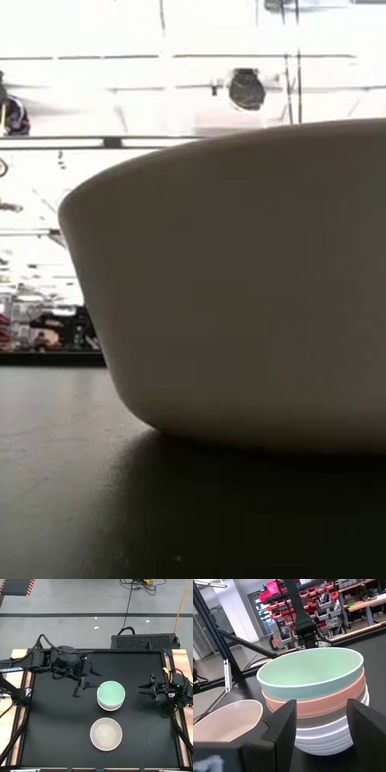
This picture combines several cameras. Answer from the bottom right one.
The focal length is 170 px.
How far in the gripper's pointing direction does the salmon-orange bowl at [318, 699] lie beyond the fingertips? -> 0.083 m from the fingertips.
